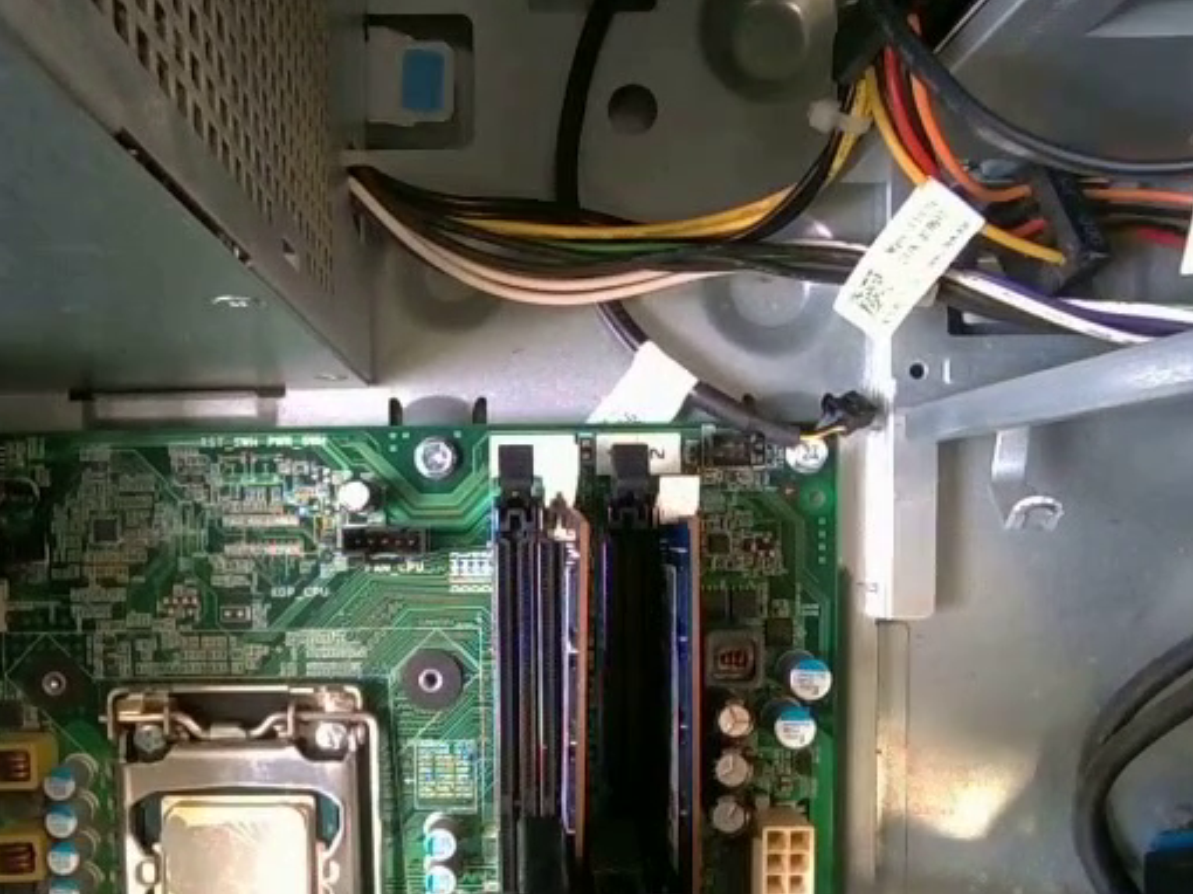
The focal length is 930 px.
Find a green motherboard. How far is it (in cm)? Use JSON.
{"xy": [118, 707], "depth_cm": 18.1}
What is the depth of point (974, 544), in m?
0.198
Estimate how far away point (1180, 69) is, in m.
0.137
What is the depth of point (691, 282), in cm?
18.9
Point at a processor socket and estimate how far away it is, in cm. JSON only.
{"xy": [237, 855], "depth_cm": 18.0}
